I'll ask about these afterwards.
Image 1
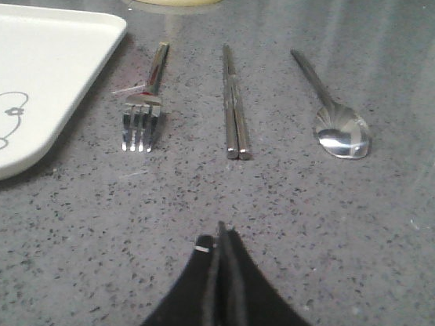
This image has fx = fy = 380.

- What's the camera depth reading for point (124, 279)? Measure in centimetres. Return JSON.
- {"estimate_cm": 15.8}
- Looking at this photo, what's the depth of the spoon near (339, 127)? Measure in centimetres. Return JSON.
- {"estimate_cm": 26.9}
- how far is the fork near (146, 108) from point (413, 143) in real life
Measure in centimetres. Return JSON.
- {"estimate_cm": 17.9}
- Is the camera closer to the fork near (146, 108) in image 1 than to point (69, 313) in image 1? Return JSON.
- {"estimate": false}
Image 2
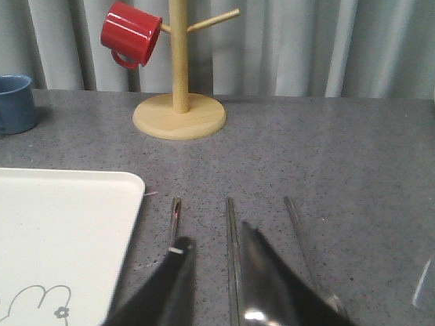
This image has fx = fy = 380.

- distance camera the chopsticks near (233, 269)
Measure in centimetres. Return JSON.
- {"estimate_cm": 36.4}
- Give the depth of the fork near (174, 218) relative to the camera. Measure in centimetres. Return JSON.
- {"estimate_cm": 41.8}
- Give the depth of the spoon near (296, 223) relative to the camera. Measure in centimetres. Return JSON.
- {"estimate_cm": 41.7}
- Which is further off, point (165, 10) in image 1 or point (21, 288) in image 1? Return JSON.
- {"estimate": "point (165, 10) in image 1"}
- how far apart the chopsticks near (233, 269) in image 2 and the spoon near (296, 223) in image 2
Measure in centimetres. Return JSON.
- {"estimate_cm": 9.5}
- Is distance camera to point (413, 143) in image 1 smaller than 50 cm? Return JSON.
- {"estimate": true}
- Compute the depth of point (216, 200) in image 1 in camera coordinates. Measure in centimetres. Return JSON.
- {"estimate_cm": 20.1}
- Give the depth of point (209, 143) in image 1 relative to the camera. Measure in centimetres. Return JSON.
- {"estimate_cm": 24.4}
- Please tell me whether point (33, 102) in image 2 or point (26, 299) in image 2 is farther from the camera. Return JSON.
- {"estimate": "point (33, 102) in image 2"}
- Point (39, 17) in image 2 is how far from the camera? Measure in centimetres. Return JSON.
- {"estimate_cm": 65.4}
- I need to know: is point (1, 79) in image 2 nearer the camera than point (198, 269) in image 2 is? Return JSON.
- {"estimate": false}
